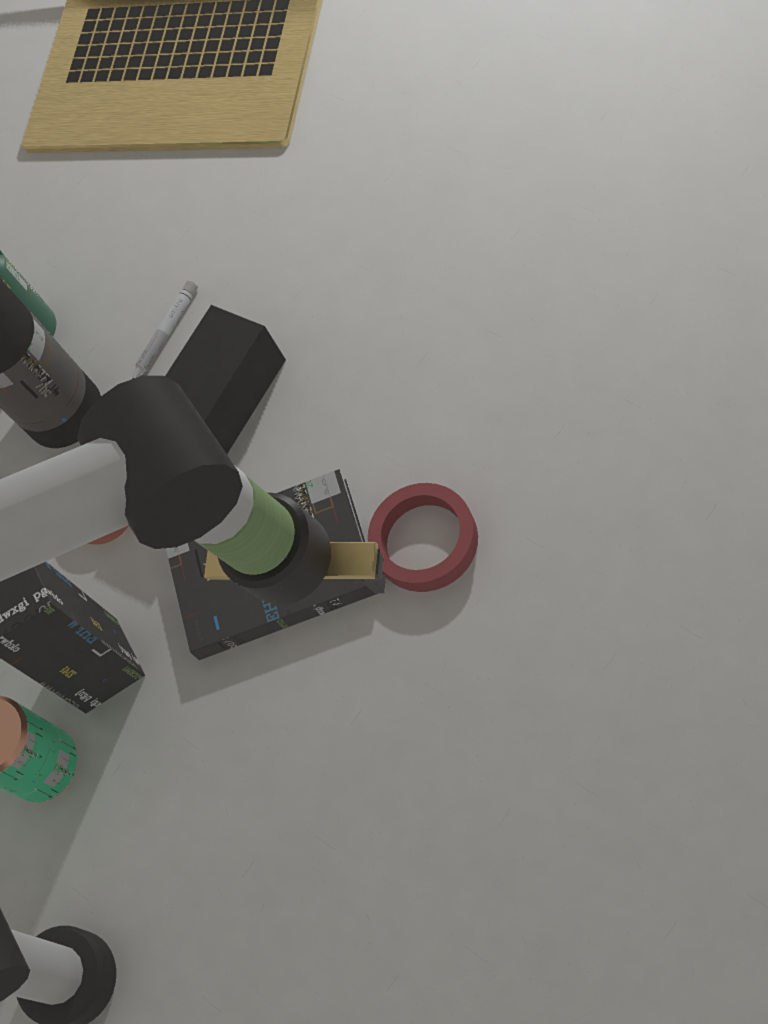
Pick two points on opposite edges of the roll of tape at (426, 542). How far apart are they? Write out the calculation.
Real size: about 10.6 cm
Edges: (401, 488), (447, 585)
Size in the image = sqrt((447 - 401)^2 + (585 - 488)^2) = 107 px
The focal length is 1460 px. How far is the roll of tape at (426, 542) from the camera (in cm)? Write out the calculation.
Distance from the camera = focal length * real size / size in the image = 1460 * 10.6 / 107 = 144.6 cm
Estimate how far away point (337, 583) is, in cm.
136.2
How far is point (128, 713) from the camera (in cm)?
138.9
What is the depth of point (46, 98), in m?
1.732
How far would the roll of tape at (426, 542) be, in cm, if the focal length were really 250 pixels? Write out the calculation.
Distance from the camera = focal length * real size / size in the image = 250 * 10.6 / 107 = 24.8 cm
